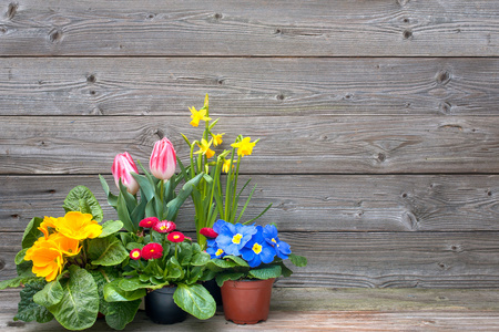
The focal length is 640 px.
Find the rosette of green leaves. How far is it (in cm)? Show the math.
Position in the image: (166, 276)
Edge pixels: (107, 284), (204, 279)
Size in pixels = sqrt((204 - 107)^2 + (284 - 279)^2) = 97 px
Real size ≈ 17.4 cm
Distance from the camera = focal length * real size / size in pixels = 640 * 17.4 / 97 = 114.8 cm
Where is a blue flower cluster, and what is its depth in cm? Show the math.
Position in the image: (247, 242)
Edge pixels: (209, 239), (289, 248)
Size in pixels = sqrt((289 - 209)^2 + (248 - 239)^2) = 81 px
Real size ≈ 15.1 cm
Distance from the camera = focal length * real size / size in pixels = 640 * 15.1 / 81 = 119.3 cm
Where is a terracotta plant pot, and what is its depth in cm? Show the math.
Position in the image: (246, 300)
Edge pixels: (224, 307), (271, 293)
Size in pixels = sqrt((271 - 224)^2 + (307 - 293)^2) = 49 px
Real size ≈ 9.0 cm
Distance from the camera = focal length * real size / size in pixels = 640 * 9.0 / 49 = 117.6 cm
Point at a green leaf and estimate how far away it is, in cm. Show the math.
Position in the image: (182, 196)
Edge pixels: (166, 218), (201, 173)
Size in pixels = sqrt((201 - 166)^2 + (218 - 173)^2) = 57 px
Real size ≈ 11.1 cm
Distance from the camera = focal length * real size / size in pixels = 640 * 11.1 / 57 = 124.6 cm
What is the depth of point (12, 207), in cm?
134.7
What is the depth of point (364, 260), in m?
1.373
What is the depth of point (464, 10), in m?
1.364
